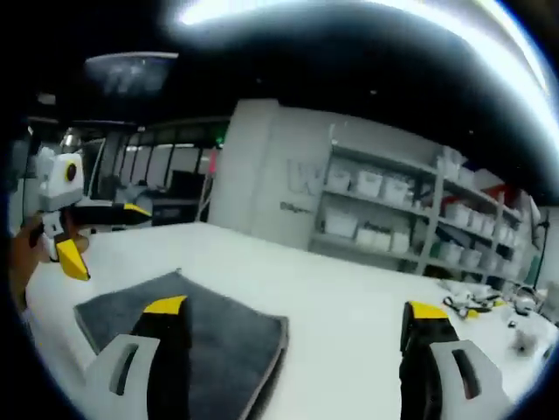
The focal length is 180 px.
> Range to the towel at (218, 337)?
I'd estimate 26.6 centimetres.
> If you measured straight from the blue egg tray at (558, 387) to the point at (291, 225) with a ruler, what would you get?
I can't find the blue egg tray in this picture.
